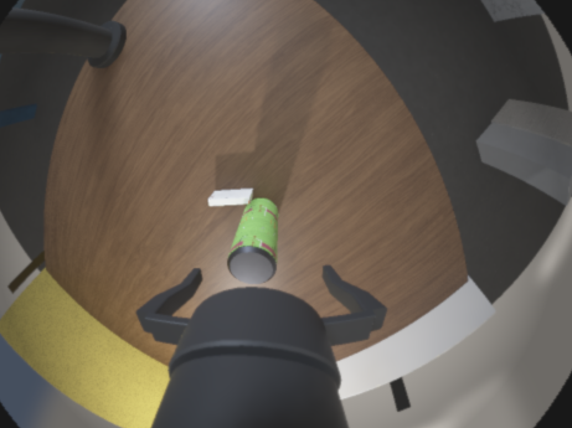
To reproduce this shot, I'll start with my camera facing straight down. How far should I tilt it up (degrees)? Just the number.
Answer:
26
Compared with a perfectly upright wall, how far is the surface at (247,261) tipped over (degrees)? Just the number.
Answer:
90
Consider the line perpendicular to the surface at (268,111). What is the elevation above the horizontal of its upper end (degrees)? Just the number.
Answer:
90
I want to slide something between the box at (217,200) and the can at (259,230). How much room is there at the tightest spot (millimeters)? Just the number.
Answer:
6
